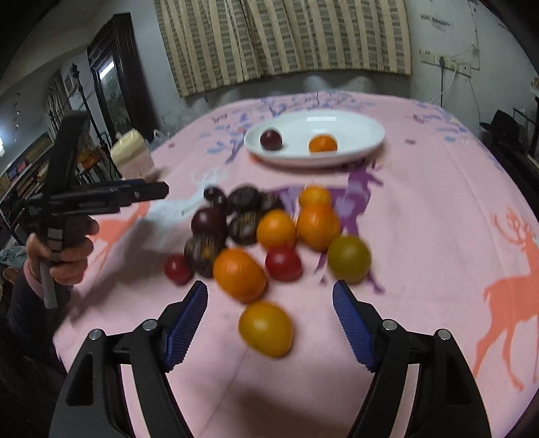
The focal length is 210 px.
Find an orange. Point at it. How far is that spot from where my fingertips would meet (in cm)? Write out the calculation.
Where the fingertips would meet: at (272, 286), depth ≈ 12.9 cm
Orange: at (236, 273), depth ≈ 14.8 cm
Ahead = object depth − fingertip depth = 14.8 − 12.9 = 1.9 cm
Right of the fingertips ≈ -2.6 cm
Down from the fingertips ≈ -0.5 cm
Distance = √(ahead² + right² + down²) = √(1.9² + (-2.6)² + (-0.5)²) = 3.3 cm
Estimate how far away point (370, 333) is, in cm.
6.7
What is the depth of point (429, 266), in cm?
15.0
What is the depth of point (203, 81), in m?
1.000
